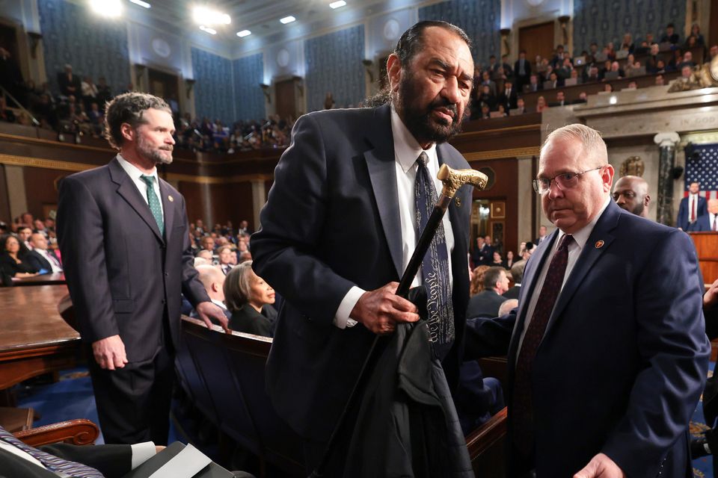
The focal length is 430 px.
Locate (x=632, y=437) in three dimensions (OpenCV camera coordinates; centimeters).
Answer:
(69, 50, 109)

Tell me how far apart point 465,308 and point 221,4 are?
61.5 ft

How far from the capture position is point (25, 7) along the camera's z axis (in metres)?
13.5

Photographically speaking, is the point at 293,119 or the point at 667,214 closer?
the point at 667,214

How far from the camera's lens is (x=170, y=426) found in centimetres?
316

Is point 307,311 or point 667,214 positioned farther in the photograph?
point 667,214

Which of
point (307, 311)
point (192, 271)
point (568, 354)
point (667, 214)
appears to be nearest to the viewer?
point (307, 311)

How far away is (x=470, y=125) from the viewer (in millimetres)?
11250

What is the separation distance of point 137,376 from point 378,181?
4.58ft

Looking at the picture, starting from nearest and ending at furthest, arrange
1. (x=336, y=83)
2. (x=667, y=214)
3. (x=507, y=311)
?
(x=507, y=311) → (x=667, y=214) → (x=336, y=83)

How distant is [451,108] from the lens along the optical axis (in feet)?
3.72

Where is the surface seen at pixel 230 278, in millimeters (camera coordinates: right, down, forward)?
(-815, 254, 2730)

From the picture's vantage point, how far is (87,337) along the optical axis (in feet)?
5.41

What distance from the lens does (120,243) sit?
1788 mm

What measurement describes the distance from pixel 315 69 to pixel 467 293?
59.4ft

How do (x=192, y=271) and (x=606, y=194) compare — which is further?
(x=192, y=271)

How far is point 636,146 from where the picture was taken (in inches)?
388

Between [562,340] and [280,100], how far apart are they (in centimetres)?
1905

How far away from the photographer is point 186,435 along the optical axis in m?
3.02

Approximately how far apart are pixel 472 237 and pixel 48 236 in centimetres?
1021

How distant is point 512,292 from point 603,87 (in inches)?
360

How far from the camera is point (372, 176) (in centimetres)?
113

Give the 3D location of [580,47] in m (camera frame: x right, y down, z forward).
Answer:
(6.91, -6.00, 13.44)
